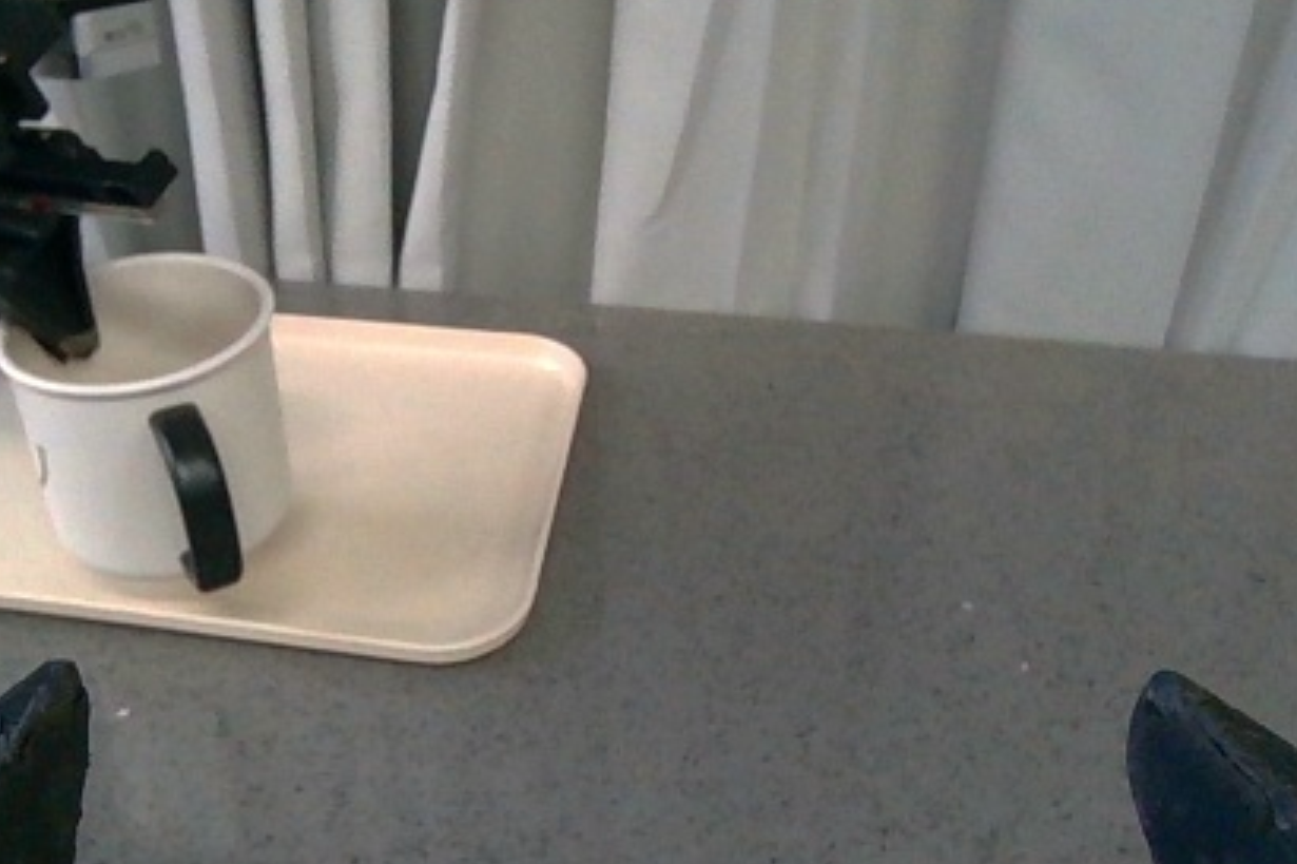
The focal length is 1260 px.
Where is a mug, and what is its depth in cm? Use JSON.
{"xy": [159, 441], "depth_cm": 41.7}
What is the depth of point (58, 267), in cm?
41.2
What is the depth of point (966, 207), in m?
0.626
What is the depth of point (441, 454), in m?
0.556
